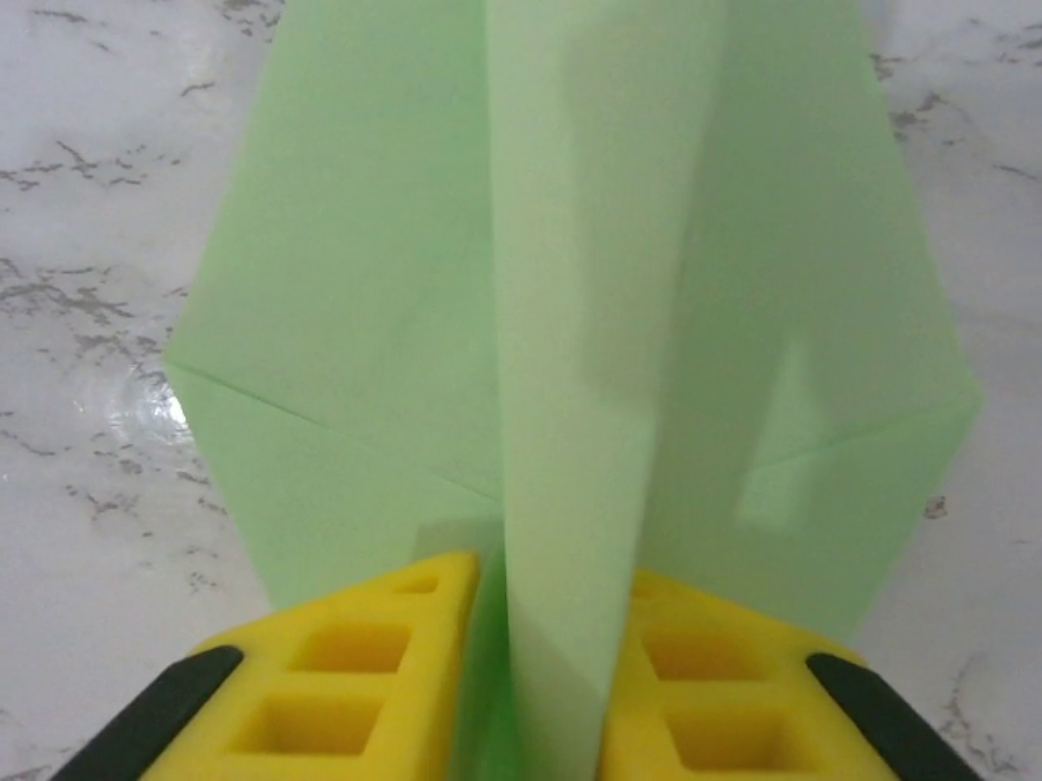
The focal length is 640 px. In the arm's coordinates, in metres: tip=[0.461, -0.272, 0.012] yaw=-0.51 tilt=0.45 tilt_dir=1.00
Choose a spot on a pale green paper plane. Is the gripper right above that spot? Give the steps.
Pale green paper plane: at (326, 324)
Spot straight below the gripper: (525, 586)
Gap right in the picture ≈ -0.028 m
Gap up in the picture ≈ 0.038 m
Picture right, in the arm's axes = (cos(yaw), sin(yaw)) = (cos(-0.51), sin(-0.51)) = (0.873, -0.488)
Picture up, in the arm's axes = (-sin(yaw), cos(yaw)) = (0.488, 0.873)
Move = gap right × picture right + gap up × picture up = -0.028 × (0.873, -0.488) + 0.038 × (0.488, 0.873) = (-0.006, 0.047) m
New position = tip + move = (0.461, -0.272) + (-0.006, 0.047) = (0.455, -0.225) m
Distance to move = √((-0.006)² + 0.047²) = 0.047 m
Lined up (within 0.02 m)? 0.047 ≥ 0.02, so no
